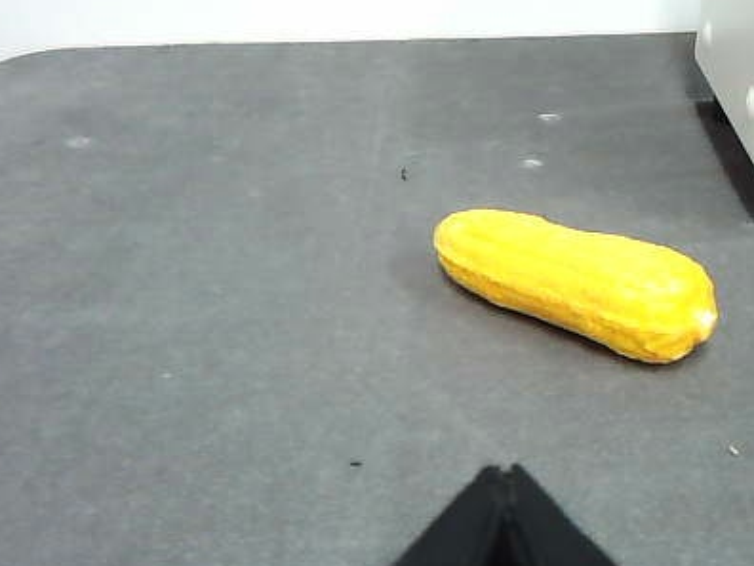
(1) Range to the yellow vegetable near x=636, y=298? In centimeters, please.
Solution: 32.7 cm.
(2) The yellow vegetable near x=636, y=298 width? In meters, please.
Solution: 0.040 m.
